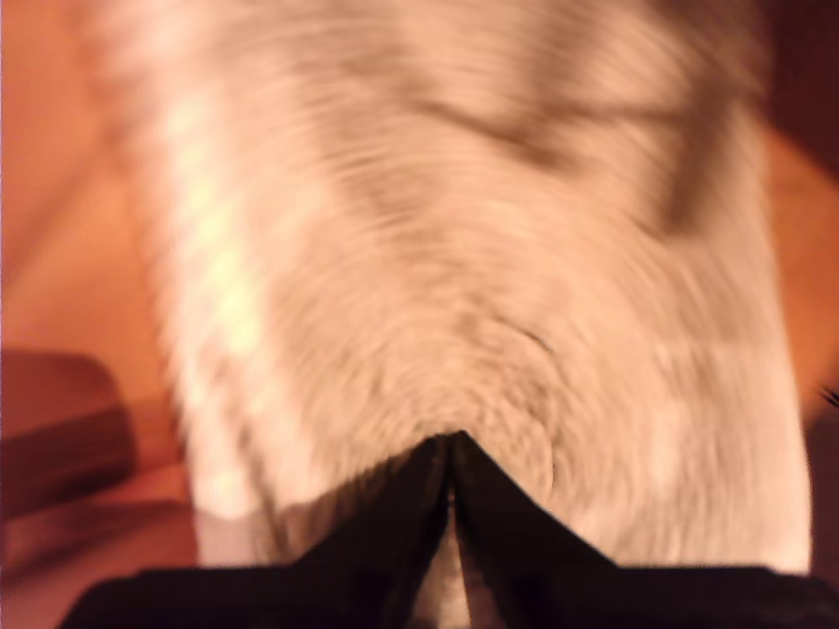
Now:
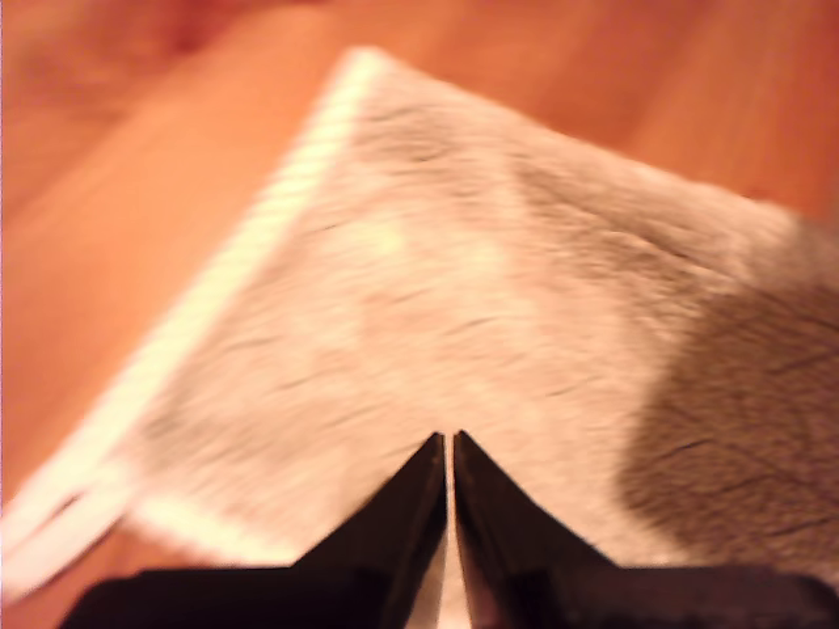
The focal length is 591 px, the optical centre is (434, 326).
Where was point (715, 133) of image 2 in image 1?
out of view
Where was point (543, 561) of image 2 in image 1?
on the gripper
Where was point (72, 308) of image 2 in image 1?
out of view
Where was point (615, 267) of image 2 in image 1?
out of view
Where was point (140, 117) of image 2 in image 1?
out of view
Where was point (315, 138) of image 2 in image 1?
out of view
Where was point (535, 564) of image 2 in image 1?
on the gripper
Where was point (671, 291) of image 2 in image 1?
out of view
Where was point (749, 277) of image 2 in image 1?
out of view
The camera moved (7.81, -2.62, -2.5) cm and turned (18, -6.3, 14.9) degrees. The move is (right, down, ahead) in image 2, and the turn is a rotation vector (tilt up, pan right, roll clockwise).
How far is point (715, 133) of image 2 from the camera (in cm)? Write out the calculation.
Match in image 1: out of view, so can't triangulate
Depth by eye: about 24.9 cm
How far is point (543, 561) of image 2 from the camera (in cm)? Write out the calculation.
Match in image 1: it moves with the camera, so can't triangulate
Depth by eye: about 7.9 cm
